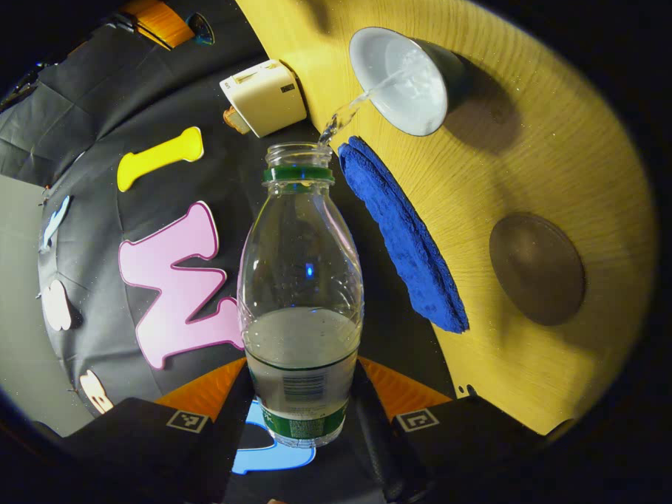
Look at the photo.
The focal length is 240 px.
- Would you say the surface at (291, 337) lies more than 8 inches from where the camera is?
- No
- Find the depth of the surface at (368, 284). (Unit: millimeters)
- The camera is 458 millimeters from the surface at (368, 284).
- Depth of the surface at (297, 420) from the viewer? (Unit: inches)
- I'd say 4 inches.
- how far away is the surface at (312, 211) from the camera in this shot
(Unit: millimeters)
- It's about 92 millimeters away.
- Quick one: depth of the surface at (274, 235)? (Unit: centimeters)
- That's 9 centimeters.
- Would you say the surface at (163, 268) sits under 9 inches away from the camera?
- No
